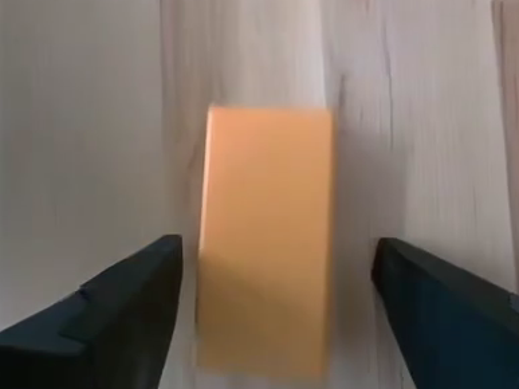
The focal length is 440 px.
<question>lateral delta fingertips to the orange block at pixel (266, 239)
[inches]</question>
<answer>left 0.3 inches</answer>
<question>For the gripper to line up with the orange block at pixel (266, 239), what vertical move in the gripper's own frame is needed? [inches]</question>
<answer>up 0.6 inches</answer>
